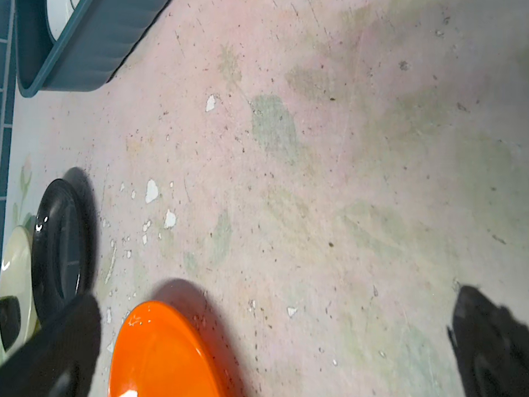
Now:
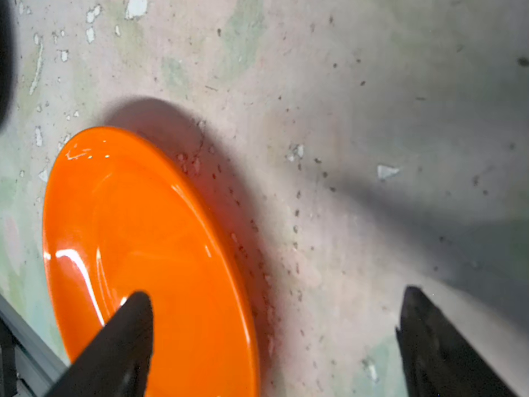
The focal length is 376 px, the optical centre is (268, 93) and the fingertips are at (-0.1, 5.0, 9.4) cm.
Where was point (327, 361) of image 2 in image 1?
out of view
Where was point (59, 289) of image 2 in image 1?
out of view
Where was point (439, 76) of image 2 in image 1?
[303, 254]
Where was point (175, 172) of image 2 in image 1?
[190, 329]
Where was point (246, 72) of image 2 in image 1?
[225, 258]
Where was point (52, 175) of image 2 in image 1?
[117, 343]
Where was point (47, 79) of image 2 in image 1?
[117, 271]
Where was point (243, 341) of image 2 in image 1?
out of view
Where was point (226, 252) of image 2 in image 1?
[221, 386]
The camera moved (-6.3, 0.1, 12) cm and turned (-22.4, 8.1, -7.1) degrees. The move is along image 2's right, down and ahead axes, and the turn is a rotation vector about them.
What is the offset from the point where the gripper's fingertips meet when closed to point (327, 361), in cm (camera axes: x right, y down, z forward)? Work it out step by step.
In image 1: out of view, so can't triangulate
Estimated depth ≈ 13.1 cm
Right of the camera ≈ 2.0 cm
Down from the camera ≈ 8.7 cm
Offset = (right, down, depth) − fingertips = (2.0, 8.7, 13.1) − (-0.1, 5.0, 9.4) = (2.1, 3.7, 3.7) cm
Between the fingers? no
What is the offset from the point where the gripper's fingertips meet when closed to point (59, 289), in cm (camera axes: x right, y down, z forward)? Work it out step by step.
In image 1: out of view, so can't triangulate
Estimated depth ≈ 21.4 cm
Right of the camera ≈ -12.0 cm
Down from the camera ≈ 10.4 cm
Offset = (right, down, depth) − fingertips = (-12.0, 10.4, 21.4) − (-0.1, 5.0, 9.4) = (-11.9, 5.4, 12.0) cm
Between the fingers? no
